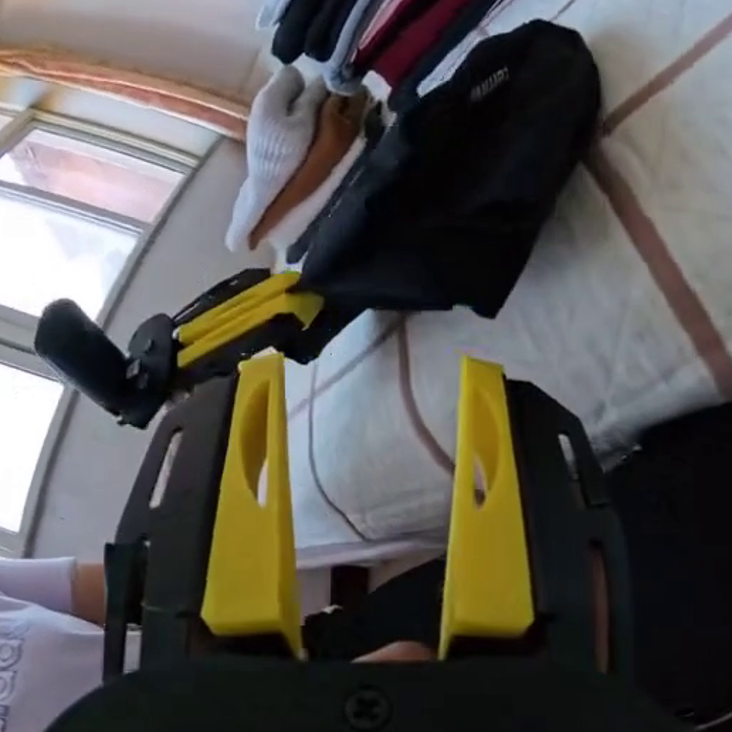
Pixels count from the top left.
Pixel (363, 57) or pixel (98, 487), which one's closer?
[A] pixel (98, 487) [B] pixel (363, 57)
B

Pixel (193, 132) vs pixel (358, 419): is the first one nearer the camera?
[A] Yes [B] No
B

Am I right that pixel (654, 683) is closer to the camera than pixel (409, 527), or not?
[A] No [B] Yes
B

If you stretched a string from pixel (409, 527) straight to pixel (363, 57), how long would it be?
[A] 67 cm [B] 30 cm [C] 45 cm [D] 101 cm
A

Report the depth value at pixel (631, 213).
[A] 76 cm [B] 35 cm [C] 17 cm [D] 162 cm
C

